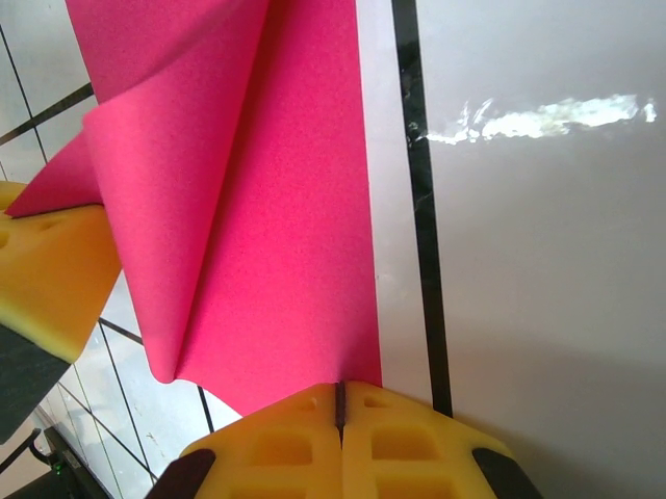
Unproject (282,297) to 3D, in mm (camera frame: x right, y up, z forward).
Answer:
(-12, -10, 97)

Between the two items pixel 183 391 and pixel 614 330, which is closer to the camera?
pixel 614 330

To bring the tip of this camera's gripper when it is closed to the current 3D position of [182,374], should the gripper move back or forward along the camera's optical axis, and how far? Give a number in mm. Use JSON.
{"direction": "forward", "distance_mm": 59}

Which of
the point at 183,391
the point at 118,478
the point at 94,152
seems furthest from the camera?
the point at 118,478

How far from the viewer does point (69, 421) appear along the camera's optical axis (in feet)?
1.323

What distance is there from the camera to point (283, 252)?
92 millimetres

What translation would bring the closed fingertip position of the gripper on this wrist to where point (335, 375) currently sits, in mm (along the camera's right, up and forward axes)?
(-1, 6, 1)

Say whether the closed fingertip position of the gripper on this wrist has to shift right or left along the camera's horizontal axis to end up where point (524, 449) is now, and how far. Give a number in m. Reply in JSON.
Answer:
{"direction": "right", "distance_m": 0.030}

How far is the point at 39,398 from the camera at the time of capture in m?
0.111

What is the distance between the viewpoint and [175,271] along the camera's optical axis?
104mm

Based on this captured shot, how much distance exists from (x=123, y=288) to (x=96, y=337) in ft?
0.257

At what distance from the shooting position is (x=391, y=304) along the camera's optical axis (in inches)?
3.04

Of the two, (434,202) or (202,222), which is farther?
(202,222)

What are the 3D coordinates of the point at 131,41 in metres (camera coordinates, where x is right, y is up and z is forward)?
(-0.052, 0.056, 0.106)

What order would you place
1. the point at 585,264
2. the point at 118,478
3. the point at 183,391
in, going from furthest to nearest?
the point at 118,478, the point at 183,391, the point at 585,264

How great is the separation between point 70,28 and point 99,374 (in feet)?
0.659

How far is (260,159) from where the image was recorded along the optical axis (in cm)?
8.6

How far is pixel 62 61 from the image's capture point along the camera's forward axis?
14.5 centimetres

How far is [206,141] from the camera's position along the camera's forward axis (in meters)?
0.080

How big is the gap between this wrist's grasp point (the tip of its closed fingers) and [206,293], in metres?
0.052

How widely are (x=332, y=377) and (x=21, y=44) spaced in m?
0.186

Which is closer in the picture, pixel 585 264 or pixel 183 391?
pixel 585 264

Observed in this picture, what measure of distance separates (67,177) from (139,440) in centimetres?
18.9

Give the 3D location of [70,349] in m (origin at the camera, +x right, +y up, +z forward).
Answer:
(-0.069, -0.025, 0.108)

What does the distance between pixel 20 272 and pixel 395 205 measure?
0.290 ft

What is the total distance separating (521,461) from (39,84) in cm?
21.0

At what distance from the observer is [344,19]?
0.065 m
